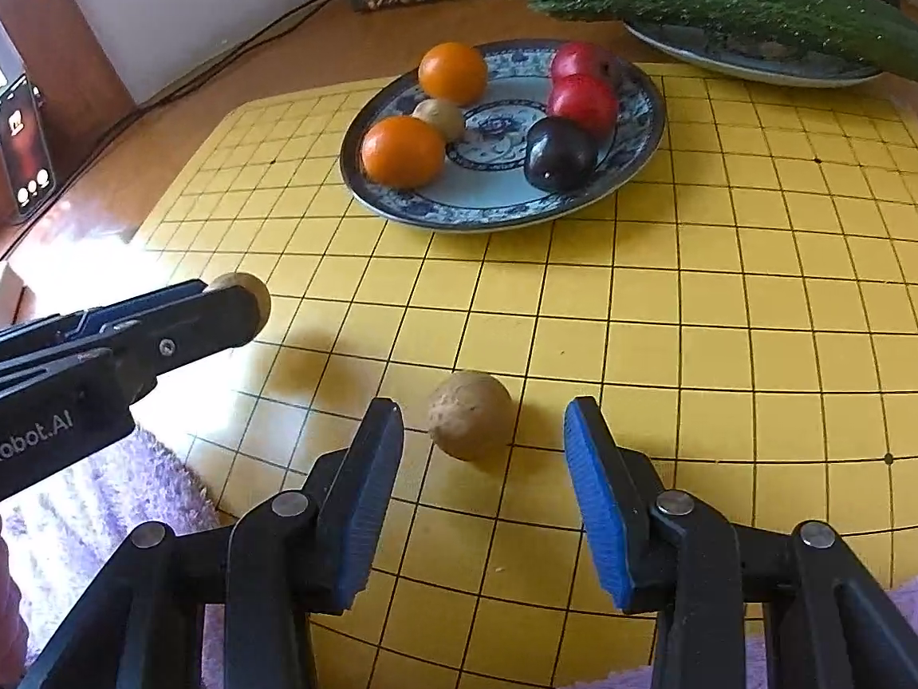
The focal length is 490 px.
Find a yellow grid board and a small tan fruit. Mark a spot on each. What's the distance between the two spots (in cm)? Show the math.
Yellow grid board: pixel (784, 314), depth ≈ 14.1 cm
Small tan fruit: pixel (469, 409), depth ≈ 12.5 cm
Difference in the image plane ≈ 10.6 cm
Depth difference = 14.1 - 12.5 = 1.6 cm
Straight-line distance = √(difference in the image plane² + depth difference²) = √(10.6² + 1.6²) = 10.7 cm
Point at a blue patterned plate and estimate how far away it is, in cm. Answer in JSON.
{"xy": [482, 188], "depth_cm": 19.8}
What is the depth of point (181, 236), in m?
0.236
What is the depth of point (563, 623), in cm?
10.2
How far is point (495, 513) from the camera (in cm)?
12.4
